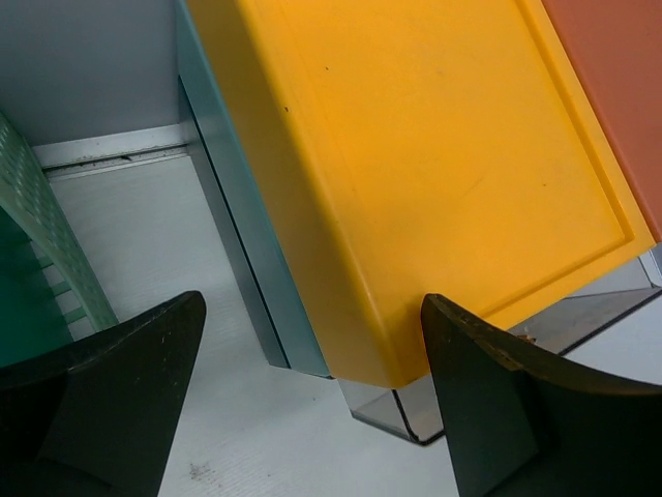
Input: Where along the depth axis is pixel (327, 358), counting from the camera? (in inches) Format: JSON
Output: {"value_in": 7.6}
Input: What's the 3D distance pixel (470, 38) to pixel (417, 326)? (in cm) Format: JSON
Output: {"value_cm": 13.6}
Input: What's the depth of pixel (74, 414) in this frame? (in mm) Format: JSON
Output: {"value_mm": 75}
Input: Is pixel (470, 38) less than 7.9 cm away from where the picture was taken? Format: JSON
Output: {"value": false}
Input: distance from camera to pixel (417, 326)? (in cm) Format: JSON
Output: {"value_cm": 14.6}
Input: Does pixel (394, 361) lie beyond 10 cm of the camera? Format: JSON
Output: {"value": true}
